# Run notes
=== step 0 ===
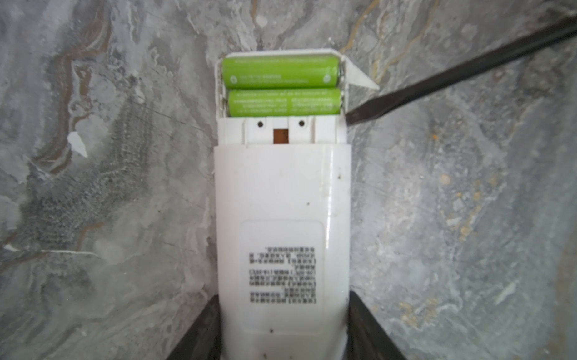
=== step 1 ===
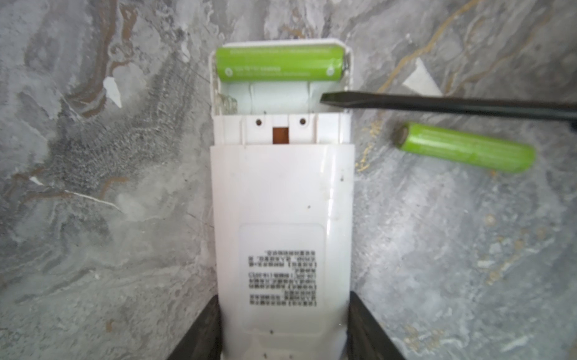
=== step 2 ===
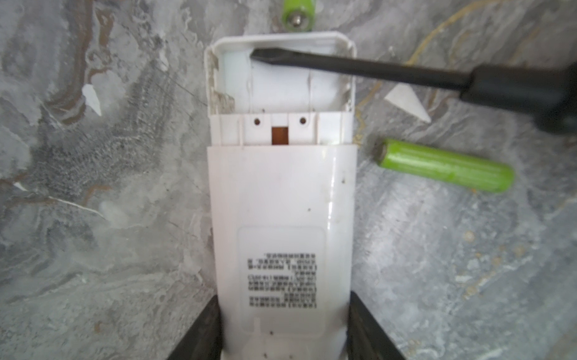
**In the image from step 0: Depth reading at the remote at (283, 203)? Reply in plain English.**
From the lens, the remote at (283, 203) is about 77 millimetres away.

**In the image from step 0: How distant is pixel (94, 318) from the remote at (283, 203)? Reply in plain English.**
Pixel (94, 318) lies at a distance from the remote at (283, 203) of about 113 millimetres.

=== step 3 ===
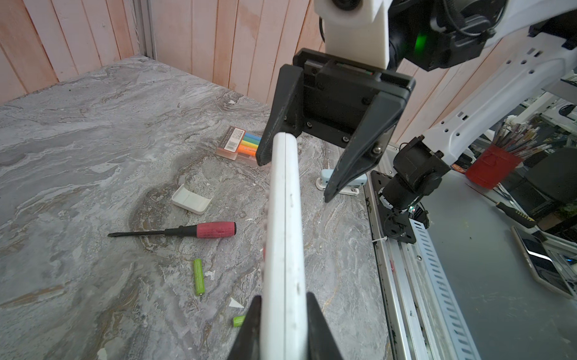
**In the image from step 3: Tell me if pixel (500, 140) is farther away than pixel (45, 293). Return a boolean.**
True

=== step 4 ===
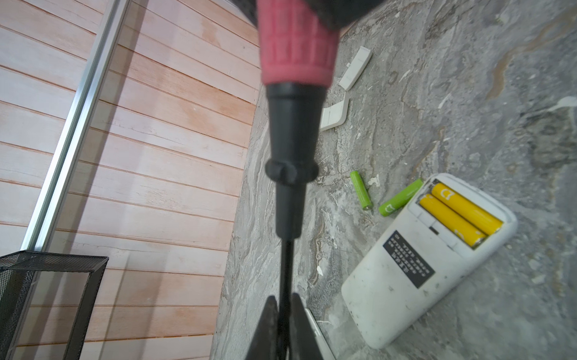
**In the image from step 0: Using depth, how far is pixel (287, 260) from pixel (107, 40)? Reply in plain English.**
A straight line from pixel (287, 260) to pixel (107, 40) would be 122 millimetres long.

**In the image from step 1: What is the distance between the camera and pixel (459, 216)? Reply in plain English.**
The depth at pixel (459, 216) is 88 millimetres.

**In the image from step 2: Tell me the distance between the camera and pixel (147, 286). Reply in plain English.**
Pixel (147, 286) has a depth from the camera of 105 millimetres.

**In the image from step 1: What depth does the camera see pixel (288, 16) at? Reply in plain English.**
The distance from the camera to pixel (288, 16) is 84 millimetres.

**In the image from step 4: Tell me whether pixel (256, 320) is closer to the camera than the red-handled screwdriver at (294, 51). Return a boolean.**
False

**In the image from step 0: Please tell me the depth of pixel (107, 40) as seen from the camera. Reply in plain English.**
Pixel (107, 40) appears at a camera distance of 95 millimetres.

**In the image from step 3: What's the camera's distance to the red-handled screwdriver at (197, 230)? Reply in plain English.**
The red-handled screwdriver at (197, 230) lies at roughly 294 millimetres from the camera.

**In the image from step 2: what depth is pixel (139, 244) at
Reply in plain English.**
The depth of pixel (139, 244) is 101 millimetres.

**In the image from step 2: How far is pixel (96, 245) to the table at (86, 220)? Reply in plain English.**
Measured in 3D, the distance from pixel (96, 245) to the table at (86, 220) is 13 millimetres.

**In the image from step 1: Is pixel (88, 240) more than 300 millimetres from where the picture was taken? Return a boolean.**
False

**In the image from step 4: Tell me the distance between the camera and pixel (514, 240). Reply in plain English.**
Pixel (514, 240) lies at roughly 126 millimetres from the camera.

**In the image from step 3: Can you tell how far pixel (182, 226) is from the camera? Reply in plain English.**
The depth of pixel (182, 226) is 309 millimetres.

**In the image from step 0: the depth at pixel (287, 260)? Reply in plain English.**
The picture puts pixel (287, 260) at a depth of 78 millimetres.

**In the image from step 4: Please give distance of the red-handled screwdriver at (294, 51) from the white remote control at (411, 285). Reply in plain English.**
Straight-line distance, the red-handled screwdriver at (294, 51) to the white remote control at (411, 285): 164 millimetres.

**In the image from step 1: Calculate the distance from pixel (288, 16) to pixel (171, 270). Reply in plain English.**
The Euclidean distance from pixel (288, 16) to pixel (171, 270) measures 119 millimetres.

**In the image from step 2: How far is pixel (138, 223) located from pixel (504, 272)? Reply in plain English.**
The vector from pixel (138, 223) to pixel (504, 272) has a length of 162 millimetres.

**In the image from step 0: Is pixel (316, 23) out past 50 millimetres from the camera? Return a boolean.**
True

